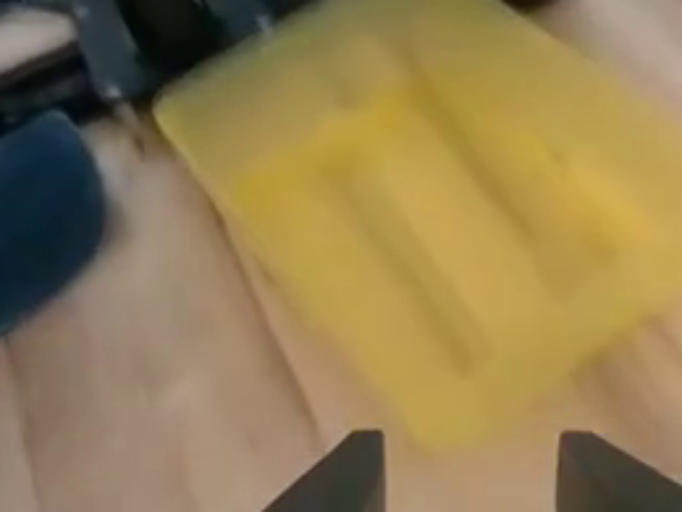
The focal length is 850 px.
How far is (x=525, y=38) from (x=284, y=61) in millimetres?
139

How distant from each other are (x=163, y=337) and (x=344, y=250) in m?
0.108

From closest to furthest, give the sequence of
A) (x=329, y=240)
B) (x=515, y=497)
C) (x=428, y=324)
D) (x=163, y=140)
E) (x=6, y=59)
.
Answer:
(x=515, y=497)
(x=428, y=324)
(x=329, y=240)
(x=163, y=140)
(x=6, y=59)

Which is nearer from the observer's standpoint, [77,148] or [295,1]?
[77,148]

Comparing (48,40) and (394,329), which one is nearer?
(394,329)

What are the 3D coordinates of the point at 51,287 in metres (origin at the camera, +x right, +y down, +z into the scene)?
(-0.165, 0.019, 0.498)

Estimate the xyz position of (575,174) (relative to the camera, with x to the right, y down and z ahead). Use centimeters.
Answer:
(12.9, -4.4, 46.3)

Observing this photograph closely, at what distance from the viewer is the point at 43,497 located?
0.414 meters

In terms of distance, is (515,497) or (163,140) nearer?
(515,497)

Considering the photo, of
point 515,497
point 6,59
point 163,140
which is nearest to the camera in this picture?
point 515,497

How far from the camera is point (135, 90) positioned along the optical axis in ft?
1.869

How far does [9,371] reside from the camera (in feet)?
1.548

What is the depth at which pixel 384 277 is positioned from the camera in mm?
451

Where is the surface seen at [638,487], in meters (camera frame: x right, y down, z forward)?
(0.031, 0.024, 0.084)

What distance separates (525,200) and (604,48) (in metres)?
0.135

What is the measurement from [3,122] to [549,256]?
35.3 cm

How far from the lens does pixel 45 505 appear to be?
0.412 metres

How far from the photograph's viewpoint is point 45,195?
19.71 inches

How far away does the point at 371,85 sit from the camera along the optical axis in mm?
531

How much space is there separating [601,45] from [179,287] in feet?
0.976

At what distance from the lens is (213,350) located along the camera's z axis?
0.448 meters

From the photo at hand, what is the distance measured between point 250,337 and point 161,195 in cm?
13.3

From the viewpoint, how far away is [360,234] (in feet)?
1.556
